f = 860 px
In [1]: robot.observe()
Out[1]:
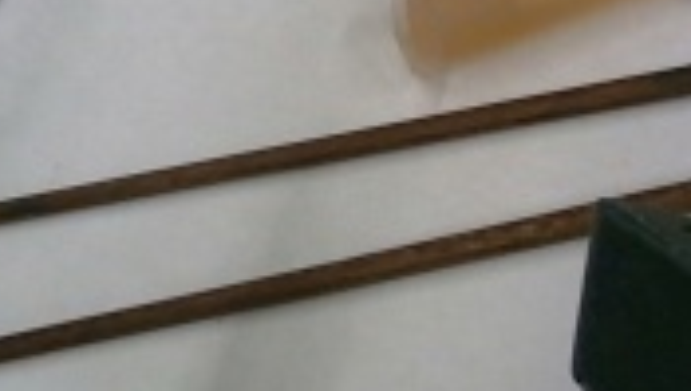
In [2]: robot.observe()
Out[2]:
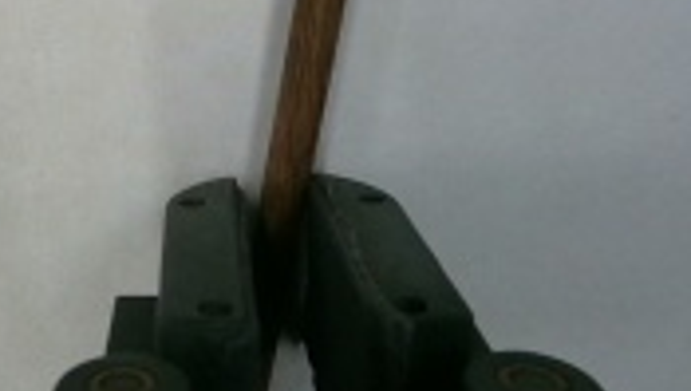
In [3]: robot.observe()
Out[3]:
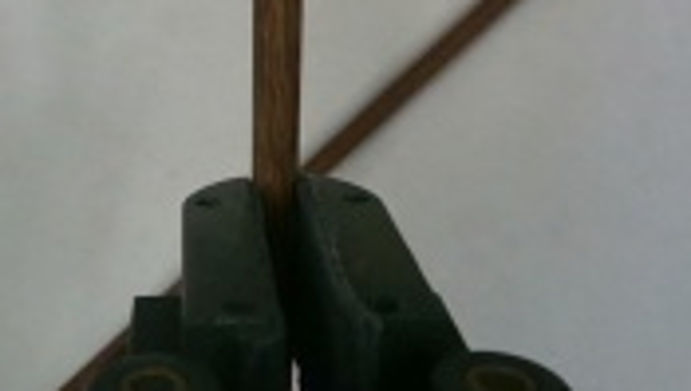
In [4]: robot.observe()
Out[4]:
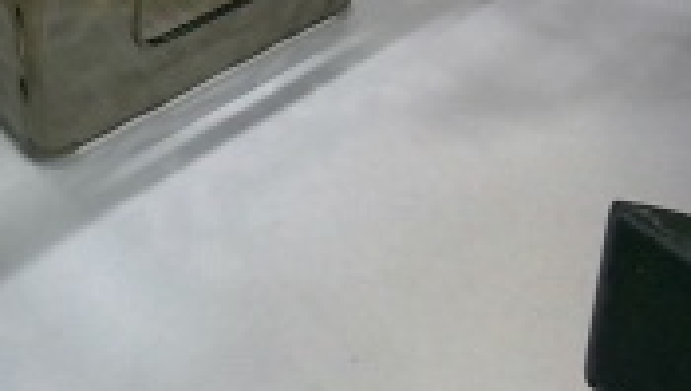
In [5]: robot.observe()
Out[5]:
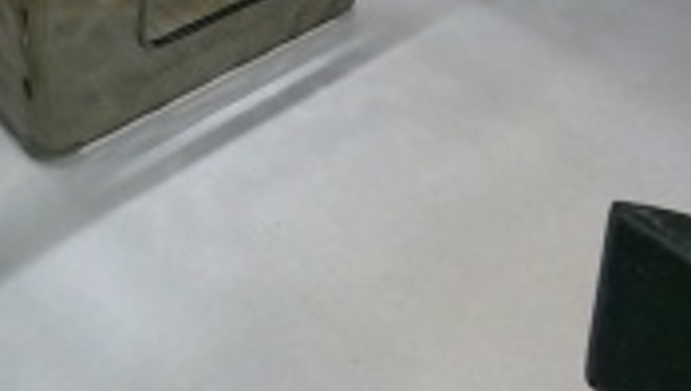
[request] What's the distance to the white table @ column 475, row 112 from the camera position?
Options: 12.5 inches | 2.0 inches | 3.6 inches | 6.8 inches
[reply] 12.5 inches
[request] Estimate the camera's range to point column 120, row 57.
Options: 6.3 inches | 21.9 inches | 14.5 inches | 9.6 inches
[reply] 9.6 inches
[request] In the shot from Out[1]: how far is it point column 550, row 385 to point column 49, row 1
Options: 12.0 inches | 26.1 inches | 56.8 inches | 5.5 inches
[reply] 5.5 inches
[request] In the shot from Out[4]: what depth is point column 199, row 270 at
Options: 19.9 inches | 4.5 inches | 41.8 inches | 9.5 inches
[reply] 9.5 inches
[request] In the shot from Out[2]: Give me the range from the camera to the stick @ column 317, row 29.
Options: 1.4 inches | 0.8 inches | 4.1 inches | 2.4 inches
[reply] 4.1 inches
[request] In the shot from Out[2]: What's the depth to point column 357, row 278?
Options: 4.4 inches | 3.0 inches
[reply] 3.0 inches
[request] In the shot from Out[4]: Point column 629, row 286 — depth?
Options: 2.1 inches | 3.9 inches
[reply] 3.9 inches
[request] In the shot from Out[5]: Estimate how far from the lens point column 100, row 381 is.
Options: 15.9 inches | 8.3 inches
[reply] 8.3 inches
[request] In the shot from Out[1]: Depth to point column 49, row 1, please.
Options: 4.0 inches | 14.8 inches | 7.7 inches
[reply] 7.7 inches
